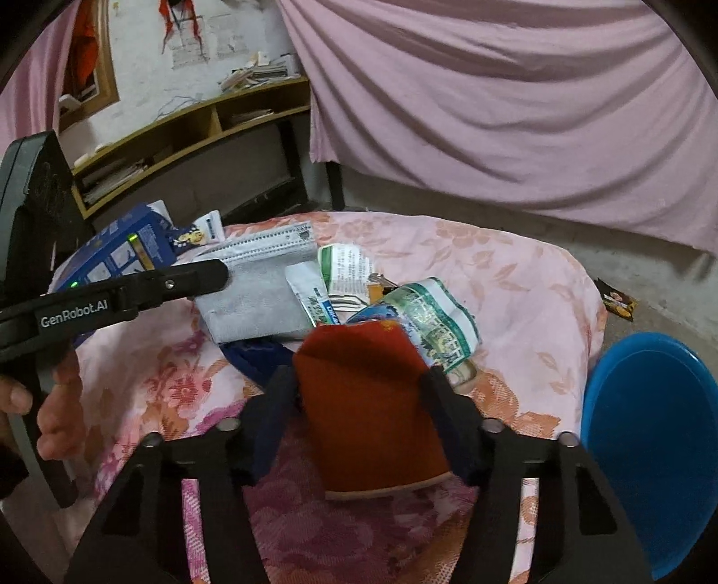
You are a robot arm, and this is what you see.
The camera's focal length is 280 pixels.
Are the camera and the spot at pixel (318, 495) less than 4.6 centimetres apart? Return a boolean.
False
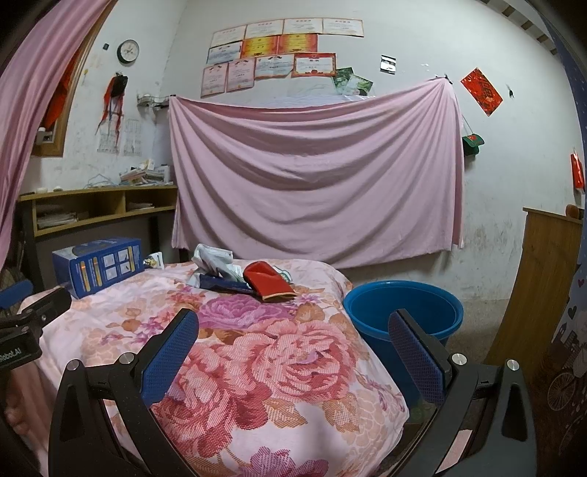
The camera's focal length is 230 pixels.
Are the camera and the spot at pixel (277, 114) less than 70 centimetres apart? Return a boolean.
False
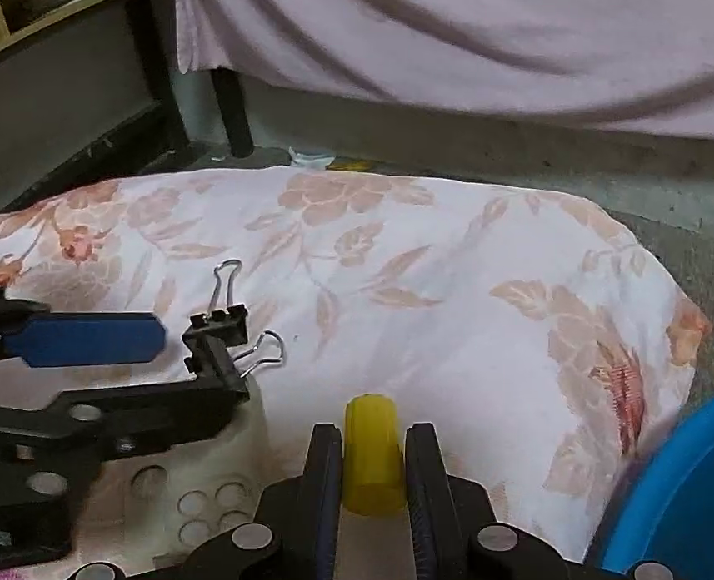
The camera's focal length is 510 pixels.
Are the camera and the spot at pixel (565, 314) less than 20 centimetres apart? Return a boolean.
True
